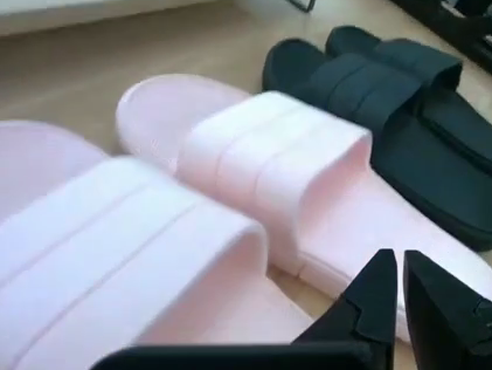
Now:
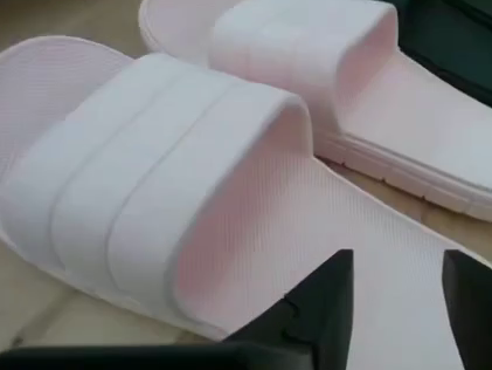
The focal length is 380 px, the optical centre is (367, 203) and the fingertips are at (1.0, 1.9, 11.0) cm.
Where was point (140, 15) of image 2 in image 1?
[119, 109]
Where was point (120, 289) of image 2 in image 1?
out of view
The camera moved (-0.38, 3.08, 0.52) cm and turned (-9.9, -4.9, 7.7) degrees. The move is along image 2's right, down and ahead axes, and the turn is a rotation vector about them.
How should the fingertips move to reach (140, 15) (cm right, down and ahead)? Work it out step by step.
Same point in image 1: (119, 109)
Lens distortion: small
Corrected for the turn = (119, 109) rotated by (9.9, 4.9, -7.7) degrees = (138, 76)
Parallax in y = 76 - 15 = 61 px
Pixels from centre = 76 - 203 = -127 px
Depth = (focal length · move down - pixels from centre · move ahead) / parallax = (380 · 3.08 - (-127) · 0.52) / 61 = (1170.4 - (-66.04)) / 61 = 1236.44 / 61 = 20.3 cm
Right of the camera ≈ -12.3 cm
Down from the camera ≈ -10.2 cm
Offset = (right, down, depth) - fingertips = (-12.3, -10.2, 20.3) - (1.0, 1.9, 11.0) = (-13.3, -12.1, 9.3) cm
Between the fingers? no
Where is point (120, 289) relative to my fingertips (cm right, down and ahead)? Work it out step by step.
Same point in image 1: out of view, so can't triangulate
Depth by eye ≈ 12.5 cm
Right of the camera = (x - centre x) · depth / focal length = (120 - 367) · 12.5 / 380 = -8.1 cm
Down from the camera = (y - centre y) · depth / focal length = (289 - 203) · 12.5 / 380 = 2.8 cm
Offset = (right, down, depth) - fingertips = (-8.1, 2.8, 12.5) - (1.0, 1.9, 11.0) = (-9.1, 0.9, 1.5) cm
Between the fingers? no
